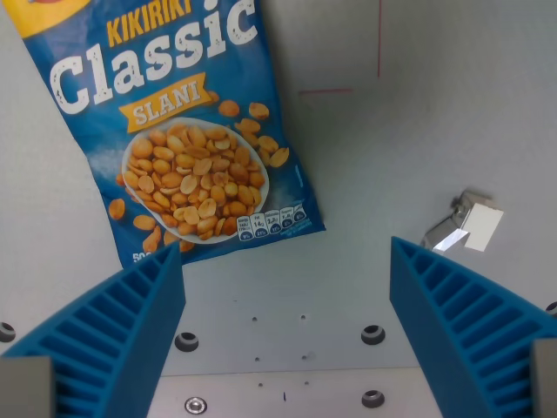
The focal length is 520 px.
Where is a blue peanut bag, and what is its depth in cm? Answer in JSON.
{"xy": [161, 84], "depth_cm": 29.5}
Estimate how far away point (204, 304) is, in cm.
39.5
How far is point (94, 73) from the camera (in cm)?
29.7
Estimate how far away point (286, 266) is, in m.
0.38
